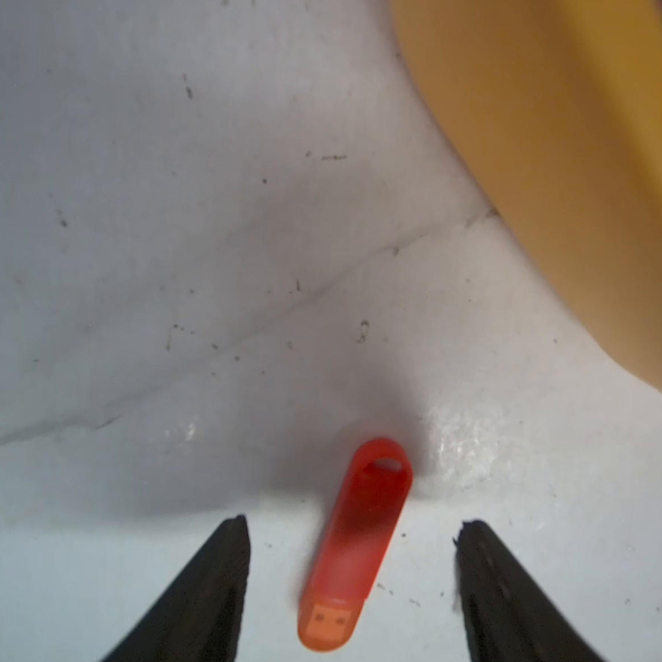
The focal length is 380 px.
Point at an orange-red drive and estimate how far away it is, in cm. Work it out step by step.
Pixel: (377, 482)
Endpoints: (324, 534), (383, 557)
Size in pixels = √((383 − 324)² + (557 − 534)²) = 63 px
Physical size ≈ 1.7 cm
Distance from the camera = focal length × physical size ÷ size in pixels = 380 × 1.7 ÷ 63 = 10.3 cm
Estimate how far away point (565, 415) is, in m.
0.111
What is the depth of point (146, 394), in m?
0.095
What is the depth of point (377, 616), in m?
0.121
